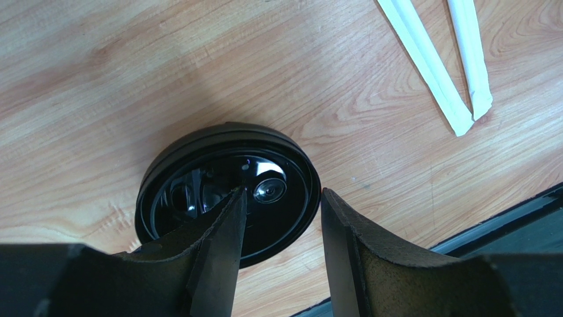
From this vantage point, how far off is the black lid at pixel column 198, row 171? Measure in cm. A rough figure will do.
13
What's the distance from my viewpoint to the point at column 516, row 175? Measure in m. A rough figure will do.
0.23
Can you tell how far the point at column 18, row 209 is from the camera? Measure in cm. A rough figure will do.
15
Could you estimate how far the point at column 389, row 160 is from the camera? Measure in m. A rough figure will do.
0.19
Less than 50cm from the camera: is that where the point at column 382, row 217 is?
yes
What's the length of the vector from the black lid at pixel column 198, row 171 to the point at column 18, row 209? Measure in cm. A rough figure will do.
10
